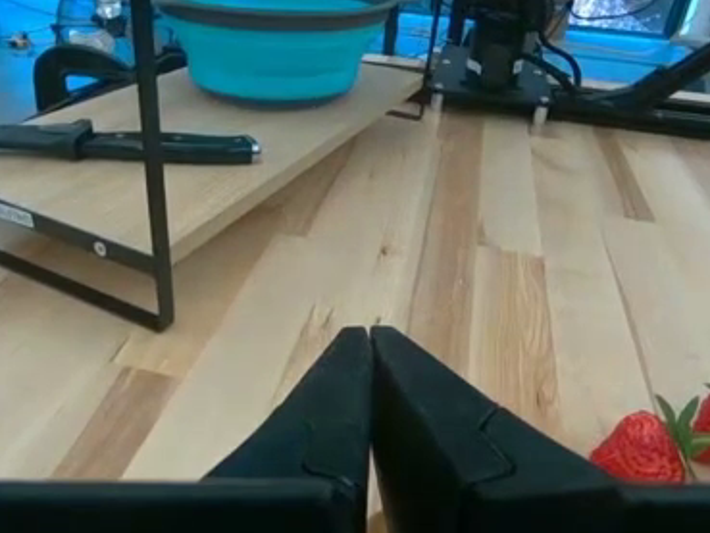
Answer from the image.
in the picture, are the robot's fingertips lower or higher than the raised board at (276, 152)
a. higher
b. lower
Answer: b
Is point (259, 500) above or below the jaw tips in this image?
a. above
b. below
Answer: b
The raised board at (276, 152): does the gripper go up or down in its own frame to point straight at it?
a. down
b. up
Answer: a
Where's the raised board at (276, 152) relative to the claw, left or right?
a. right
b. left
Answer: b
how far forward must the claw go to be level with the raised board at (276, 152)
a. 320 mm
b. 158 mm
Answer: a
